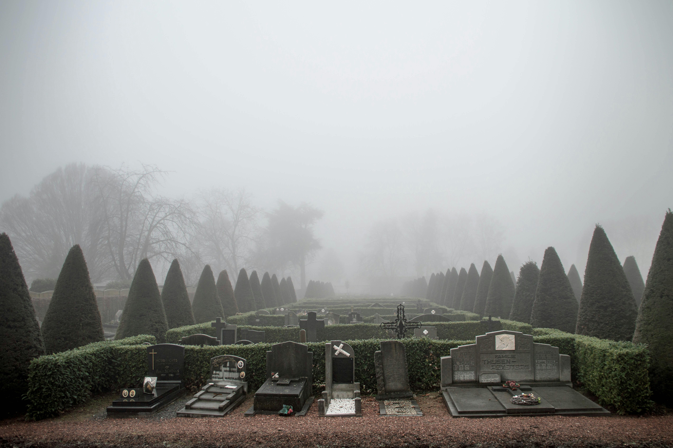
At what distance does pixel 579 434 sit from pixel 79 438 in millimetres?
7899

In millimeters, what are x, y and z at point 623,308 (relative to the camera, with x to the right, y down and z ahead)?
(7546, 2231, 9125)

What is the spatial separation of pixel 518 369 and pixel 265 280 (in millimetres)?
21623

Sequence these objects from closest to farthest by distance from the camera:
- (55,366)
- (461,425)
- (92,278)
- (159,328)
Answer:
1. (461,425)
2. (55,366)
3. (159,328)
4. (92,278)

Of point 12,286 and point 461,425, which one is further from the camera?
point 12,286

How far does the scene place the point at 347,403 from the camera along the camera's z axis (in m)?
7.06

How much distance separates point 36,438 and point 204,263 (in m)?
22.3

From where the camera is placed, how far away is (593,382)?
7055 millimetres

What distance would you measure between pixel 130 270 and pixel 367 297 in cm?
2693

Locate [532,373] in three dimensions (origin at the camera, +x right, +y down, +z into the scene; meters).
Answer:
(4.27, 3.26, 7.56)

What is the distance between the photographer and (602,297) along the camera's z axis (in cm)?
935

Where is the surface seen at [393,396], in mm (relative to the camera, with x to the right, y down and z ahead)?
(1218, 3658, 7367)

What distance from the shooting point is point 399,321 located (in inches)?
409

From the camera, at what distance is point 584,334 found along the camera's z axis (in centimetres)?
950

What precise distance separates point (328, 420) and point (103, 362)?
5975 millimetres

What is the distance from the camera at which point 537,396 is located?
273 inches

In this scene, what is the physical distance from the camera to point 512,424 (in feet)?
18.9

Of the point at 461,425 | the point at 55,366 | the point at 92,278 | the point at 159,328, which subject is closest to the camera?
the point at 461,425

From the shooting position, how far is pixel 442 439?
17.1ft

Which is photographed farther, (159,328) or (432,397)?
(159,328)

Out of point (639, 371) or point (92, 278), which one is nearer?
point (639, 371)

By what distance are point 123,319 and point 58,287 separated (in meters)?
2.64

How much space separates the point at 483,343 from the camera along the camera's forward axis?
769cm
